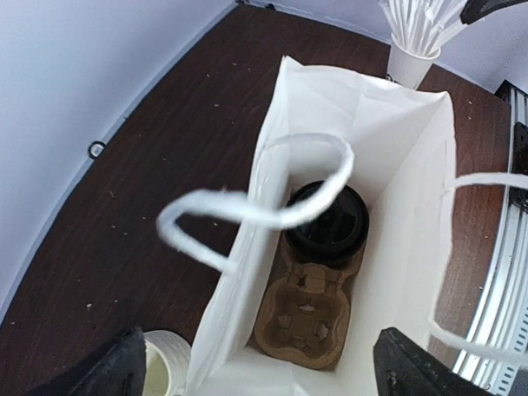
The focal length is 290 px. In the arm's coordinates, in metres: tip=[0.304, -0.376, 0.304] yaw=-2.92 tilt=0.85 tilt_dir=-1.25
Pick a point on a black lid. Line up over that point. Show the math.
Black lid: pixel (328, 240)
Spot straight below the gripper: (283, 327)
Gap right in the image ≈ 0.048 m
Gap up in the image ≈ 0.086 m
Image right, in the arm's axes = (cos(yaw), sin(yaw)) = (cos(-2.92), sin(-2.92)) = (-0.976, -0.220)
Image up, in the arm's axes = (-sin(yaw), cos(yaw)) = (0.220, -0.976)
Move = gap right × image right + gap up × image up = 0.048 × (-0.976, -0.220) + 0.086 × (0.220, -0.976) = (-0.028, -0.094) m
New position = tip + move = (0.304, -0.376) + (-0.028, -0.094) = (0.276, -0.470) m
Length of the move = √((-0.028)² + (-0.094)²) = 0.098 m
Lined up already (within 0.02 m)? 0.098 ≥ 0.02, so no
